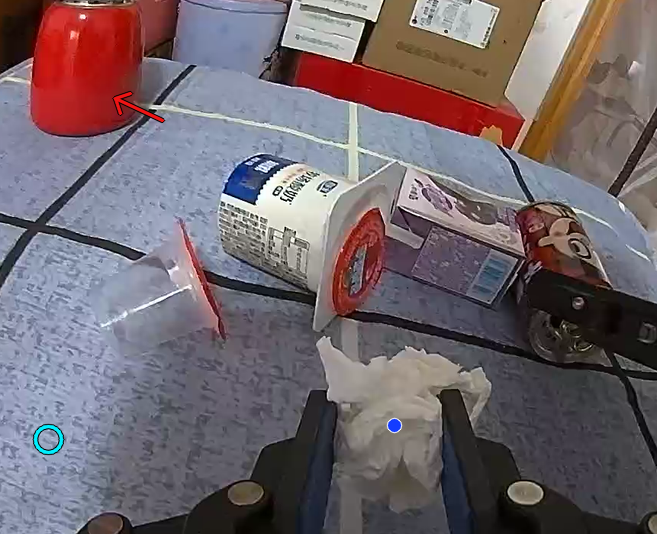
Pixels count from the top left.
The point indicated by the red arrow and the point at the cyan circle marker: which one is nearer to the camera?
point at the cyan circle marker
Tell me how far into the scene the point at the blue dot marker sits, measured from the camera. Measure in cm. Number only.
11
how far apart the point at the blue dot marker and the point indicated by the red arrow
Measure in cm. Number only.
27
